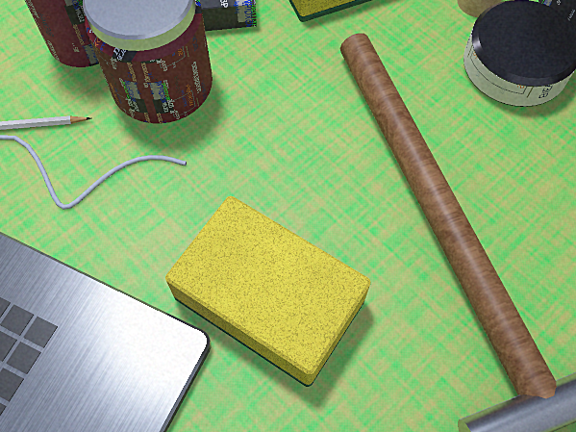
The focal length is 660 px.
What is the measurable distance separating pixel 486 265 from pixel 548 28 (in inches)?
8.11

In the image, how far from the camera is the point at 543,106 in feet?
1.737

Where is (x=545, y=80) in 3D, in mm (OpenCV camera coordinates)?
(193, -102, 499)

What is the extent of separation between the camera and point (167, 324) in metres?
0.440

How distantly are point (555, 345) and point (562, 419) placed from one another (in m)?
0.058

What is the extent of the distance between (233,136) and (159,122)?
5.8 centimetres

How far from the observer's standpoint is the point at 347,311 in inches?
16.30

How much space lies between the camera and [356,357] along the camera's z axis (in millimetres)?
443

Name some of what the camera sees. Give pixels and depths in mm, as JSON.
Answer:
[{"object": "can", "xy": [521, 52], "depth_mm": 508}, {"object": "jar", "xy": [150, 48], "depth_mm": 441}, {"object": "sponge", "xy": [268, 289], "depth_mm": 420}]

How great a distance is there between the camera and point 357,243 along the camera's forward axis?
47.8 centimetres

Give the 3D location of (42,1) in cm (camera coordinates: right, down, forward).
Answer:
(-17.4, -15.2, 47.1)

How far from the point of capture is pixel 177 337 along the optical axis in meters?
0.436

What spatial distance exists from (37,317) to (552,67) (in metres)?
0.413

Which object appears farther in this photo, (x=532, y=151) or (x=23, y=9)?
(x=23, y=9)

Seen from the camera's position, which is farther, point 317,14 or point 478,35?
point 317,14

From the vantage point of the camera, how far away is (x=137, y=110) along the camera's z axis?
50.1 cm

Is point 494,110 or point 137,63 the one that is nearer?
point 137,63

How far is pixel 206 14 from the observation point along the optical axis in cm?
54.3
